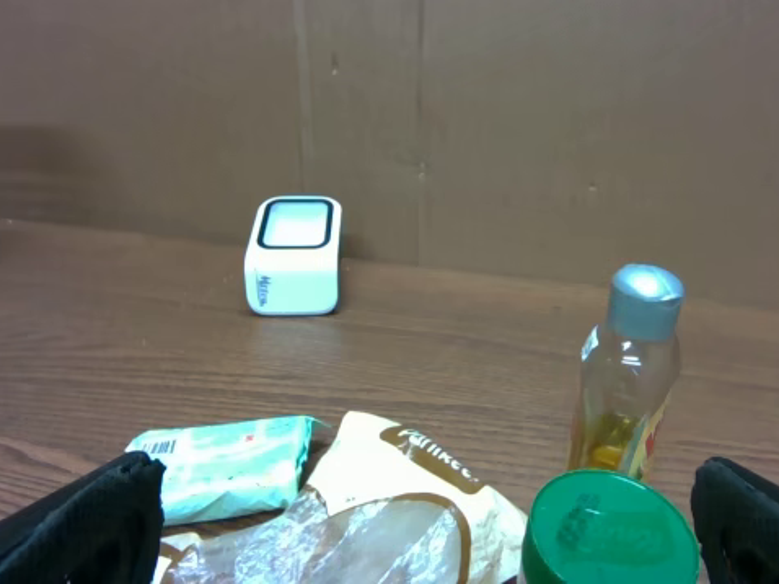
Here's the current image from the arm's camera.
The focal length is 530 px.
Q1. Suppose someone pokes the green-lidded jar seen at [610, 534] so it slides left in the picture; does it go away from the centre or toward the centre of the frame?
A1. toward the centre

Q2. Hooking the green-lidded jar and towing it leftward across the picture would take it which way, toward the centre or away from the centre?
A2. toward the centre

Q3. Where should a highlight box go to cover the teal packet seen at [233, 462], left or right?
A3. left

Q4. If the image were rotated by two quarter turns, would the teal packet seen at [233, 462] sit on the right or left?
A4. right

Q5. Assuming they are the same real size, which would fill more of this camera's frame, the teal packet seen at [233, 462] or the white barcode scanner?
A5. the teal packet

